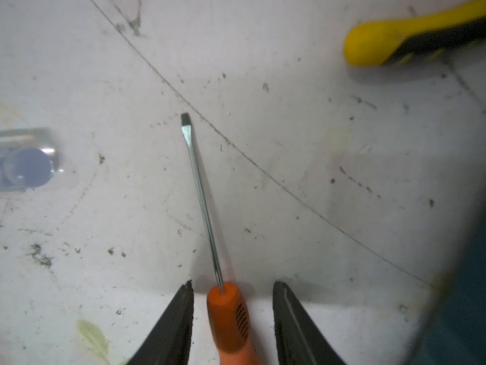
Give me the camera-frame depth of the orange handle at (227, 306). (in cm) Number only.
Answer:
9
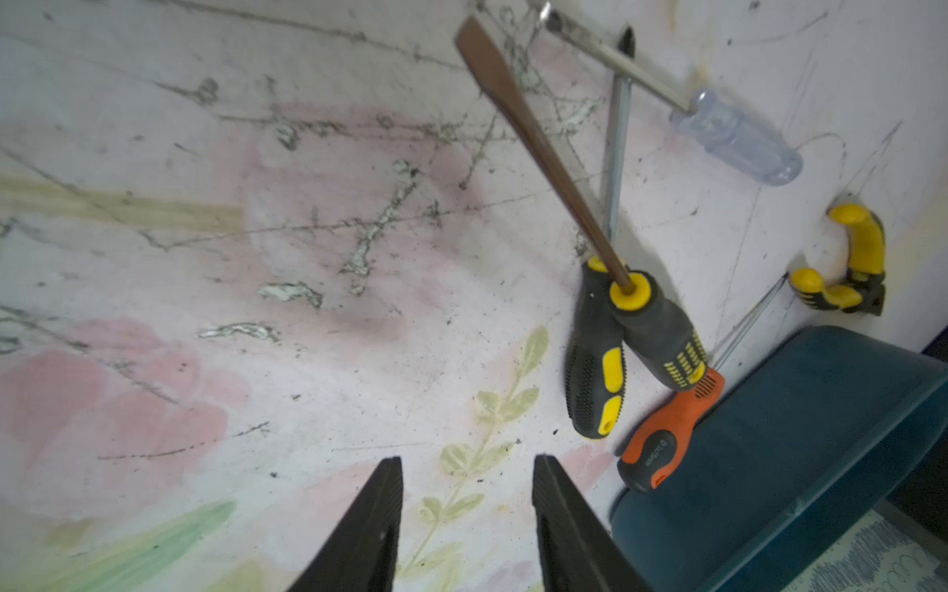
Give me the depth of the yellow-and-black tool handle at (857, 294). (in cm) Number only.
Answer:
22
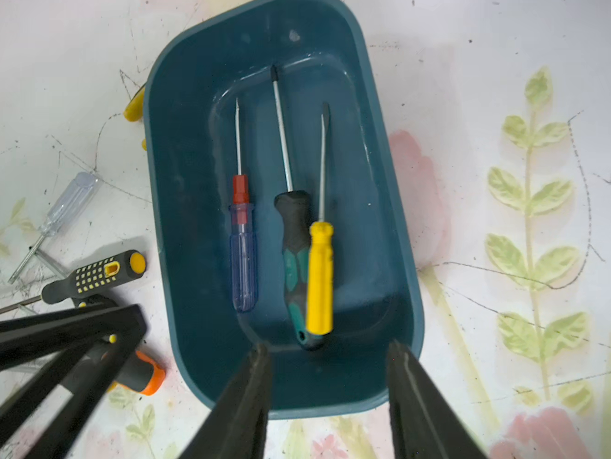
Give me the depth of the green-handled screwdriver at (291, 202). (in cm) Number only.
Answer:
24
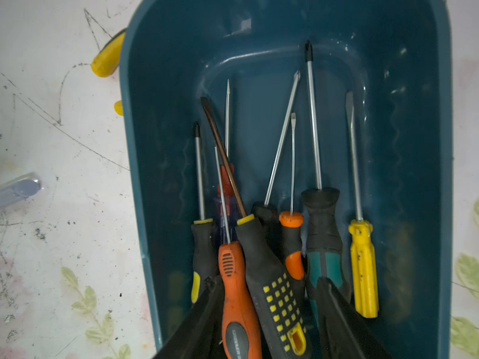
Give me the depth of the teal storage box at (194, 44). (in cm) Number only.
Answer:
14
